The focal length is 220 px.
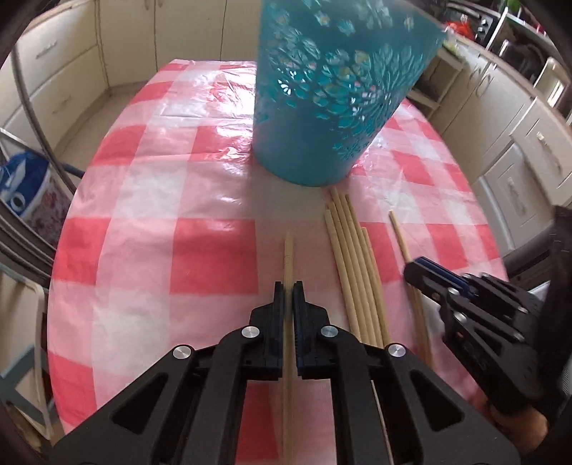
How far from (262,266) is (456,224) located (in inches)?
9.34

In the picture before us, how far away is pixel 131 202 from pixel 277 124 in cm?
12.6

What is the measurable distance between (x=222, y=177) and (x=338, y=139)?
95 mm

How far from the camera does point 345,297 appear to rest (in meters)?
0.144

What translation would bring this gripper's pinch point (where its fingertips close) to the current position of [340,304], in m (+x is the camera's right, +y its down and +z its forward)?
(0.038, 0.014, 0.011)

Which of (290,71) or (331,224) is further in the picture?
(331,224)

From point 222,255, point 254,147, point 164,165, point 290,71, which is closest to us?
point 290,71

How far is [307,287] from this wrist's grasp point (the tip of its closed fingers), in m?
0.020

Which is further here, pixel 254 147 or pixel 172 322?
pixel 254 147

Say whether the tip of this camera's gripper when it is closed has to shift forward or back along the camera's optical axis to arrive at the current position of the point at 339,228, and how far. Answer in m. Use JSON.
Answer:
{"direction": "forward", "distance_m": 0.039}

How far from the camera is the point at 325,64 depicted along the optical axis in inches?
3.45

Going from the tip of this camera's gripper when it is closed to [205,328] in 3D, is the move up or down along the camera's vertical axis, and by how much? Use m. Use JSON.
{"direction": "down", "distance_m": 0.022}

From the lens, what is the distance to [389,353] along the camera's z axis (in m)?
0.060

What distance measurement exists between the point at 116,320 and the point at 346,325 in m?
0.151

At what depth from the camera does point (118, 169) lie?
151mm

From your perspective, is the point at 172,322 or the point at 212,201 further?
the point at 212,201

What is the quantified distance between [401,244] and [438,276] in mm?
53

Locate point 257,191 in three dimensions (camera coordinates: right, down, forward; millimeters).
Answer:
(-21, -33, 172)

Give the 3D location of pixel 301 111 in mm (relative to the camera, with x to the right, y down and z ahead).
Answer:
(10, -75, 121)

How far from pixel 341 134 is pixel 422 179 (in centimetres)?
17.0

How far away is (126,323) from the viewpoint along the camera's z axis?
102mm

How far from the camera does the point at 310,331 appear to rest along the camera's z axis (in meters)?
0.081

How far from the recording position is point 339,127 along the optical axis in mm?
126

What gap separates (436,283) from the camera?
0.129m

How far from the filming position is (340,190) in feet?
0.631

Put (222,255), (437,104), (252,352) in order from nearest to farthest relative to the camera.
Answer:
(252,352)
(222,255)
(437,104)

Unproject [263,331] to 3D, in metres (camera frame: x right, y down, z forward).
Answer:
(-0.008, 0.038, 0.079)
